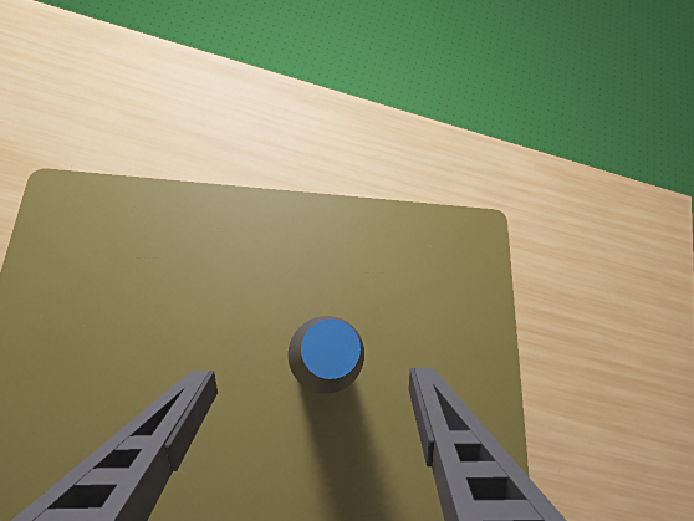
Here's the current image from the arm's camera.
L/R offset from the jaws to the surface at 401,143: 6 centimetres right
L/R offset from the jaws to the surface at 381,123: 4 centimetres right
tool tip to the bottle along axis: 8 centimetres
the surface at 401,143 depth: 38 centimetres
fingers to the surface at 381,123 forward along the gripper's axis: 35 centimetres
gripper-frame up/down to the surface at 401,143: 5 centimetres up
